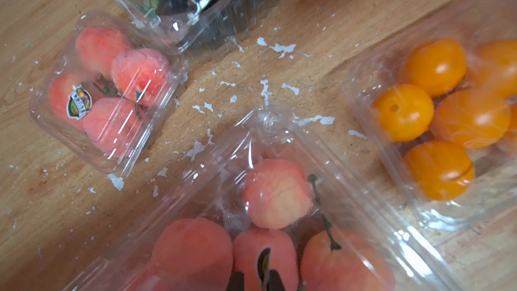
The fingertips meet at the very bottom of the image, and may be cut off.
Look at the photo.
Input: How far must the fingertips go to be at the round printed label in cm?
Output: 17.2
